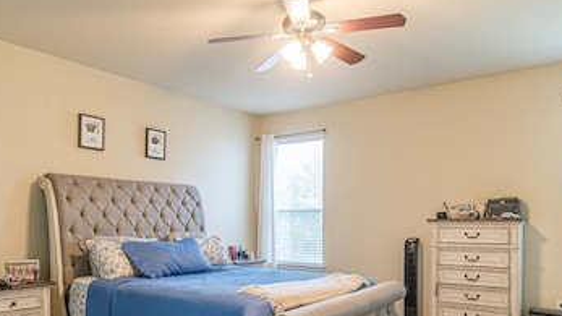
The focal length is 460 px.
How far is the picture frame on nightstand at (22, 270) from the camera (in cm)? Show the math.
Endpoints: (4, 271), (40, 271)
Physical size ≈ 29.2 cm
Size in pixels = 40 − 4 = 36 px
Distance from the camera = focal length × physical size ÷ size in pixels = 460 × 29.2 ÷ 36 = 373.1 cm
